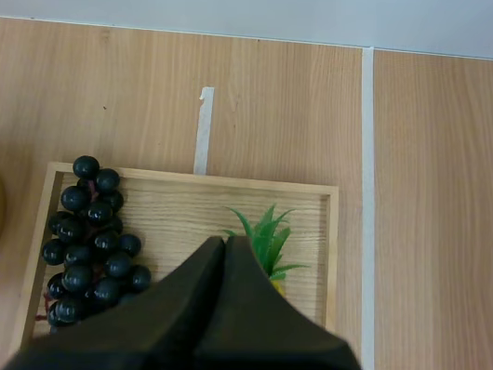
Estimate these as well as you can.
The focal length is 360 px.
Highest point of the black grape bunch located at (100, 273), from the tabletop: 6.7 cm.
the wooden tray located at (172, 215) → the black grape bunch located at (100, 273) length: 7.5 cm.
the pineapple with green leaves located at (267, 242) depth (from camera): 28.1 cm.
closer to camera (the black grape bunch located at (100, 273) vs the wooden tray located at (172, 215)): The black grape bunch.
